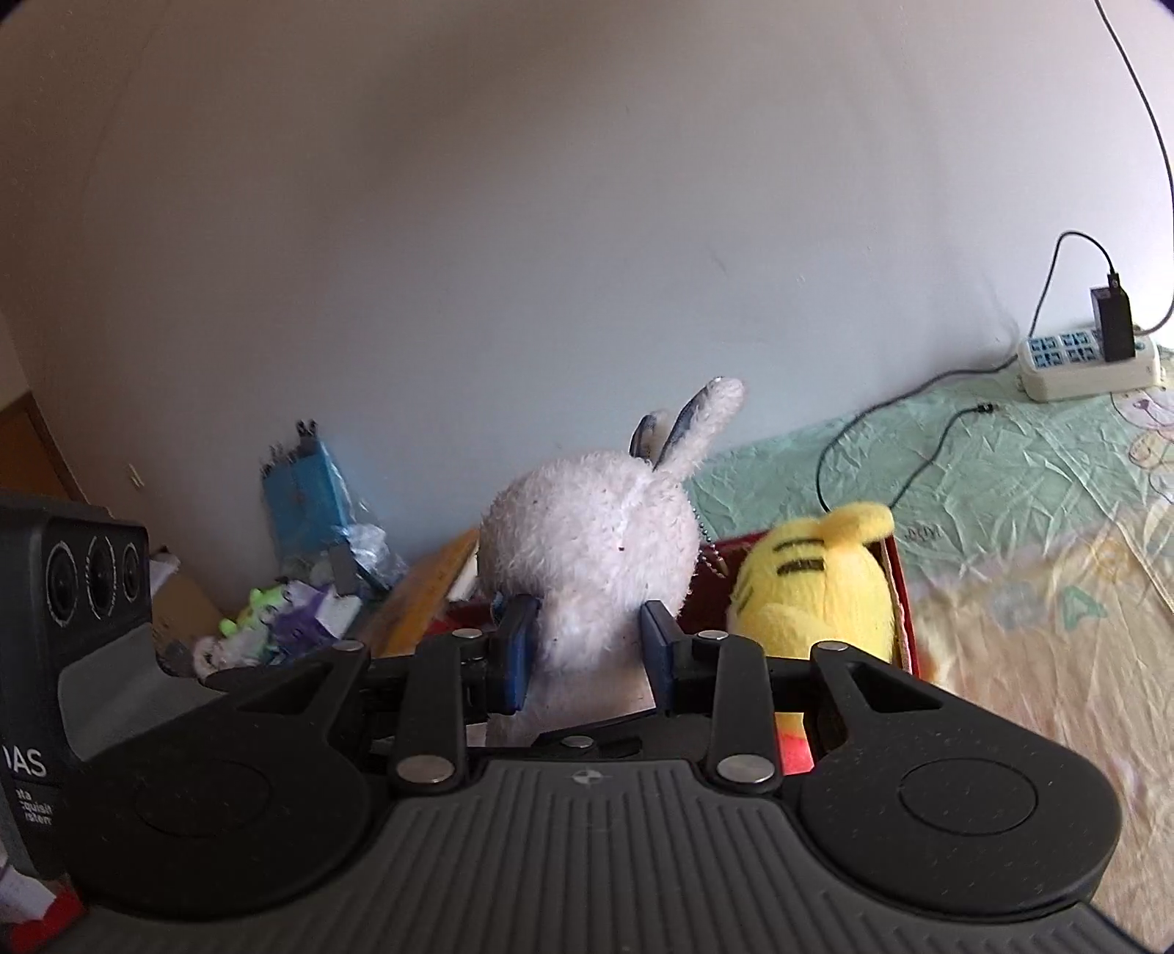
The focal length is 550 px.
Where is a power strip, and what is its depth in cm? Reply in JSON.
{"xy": [1054, 369], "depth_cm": 37.7}
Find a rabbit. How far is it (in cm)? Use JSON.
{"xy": [596, 534], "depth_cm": 14.2}
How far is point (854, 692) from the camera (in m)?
0.074
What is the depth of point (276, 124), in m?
0.593
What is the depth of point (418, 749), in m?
0.060
